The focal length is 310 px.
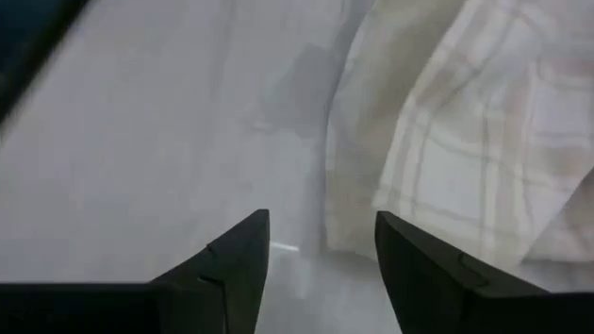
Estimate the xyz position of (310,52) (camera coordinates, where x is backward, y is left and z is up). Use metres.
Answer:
(-0.221, -0.010, 0.083)

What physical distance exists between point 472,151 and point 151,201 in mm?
176

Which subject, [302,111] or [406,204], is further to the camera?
[302,111]

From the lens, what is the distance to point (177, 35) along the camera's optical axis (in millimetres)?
196

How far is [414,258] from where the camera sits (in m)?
0.079

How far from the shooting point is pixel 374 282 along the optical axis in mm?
173

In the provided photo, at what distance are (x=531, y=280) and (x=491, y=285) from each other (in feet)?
0.605

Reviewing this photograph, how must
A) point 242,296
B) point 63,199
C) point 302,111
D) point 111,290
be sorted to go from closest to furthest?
point 111,290 → point 242,296 → point 63,199 → point 302,111

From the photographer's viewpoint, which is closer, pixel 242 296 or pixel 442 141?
pixel 242 296

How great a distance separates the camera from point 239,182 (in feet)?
0.561

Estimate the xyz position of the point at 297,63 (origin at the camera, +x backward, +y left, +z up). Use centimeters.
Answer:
(-21.4, 0.0, 7.2)

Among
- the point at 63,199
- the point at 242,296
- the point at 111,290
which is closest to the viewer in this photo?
the point at 111,290

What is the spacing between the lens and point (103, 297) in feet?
0.113

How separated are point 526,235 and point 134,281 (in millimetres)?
197

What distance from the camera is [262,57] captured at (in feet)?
0.682

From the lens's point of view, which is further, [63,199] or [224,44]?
[224,44]

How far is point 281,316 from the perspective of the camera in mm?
155

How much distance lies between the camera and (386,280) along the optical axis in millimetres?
96

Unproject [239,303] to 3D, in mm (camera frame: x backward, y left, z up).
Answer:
(-66, 12, -29)

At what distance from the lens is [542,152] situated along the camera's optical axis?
18.1cm

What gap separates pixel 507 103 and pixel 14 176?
0.876ft

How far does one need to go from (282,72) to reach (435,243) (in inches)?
6.31

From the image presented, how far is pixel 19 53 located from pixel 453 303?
0.757 ft
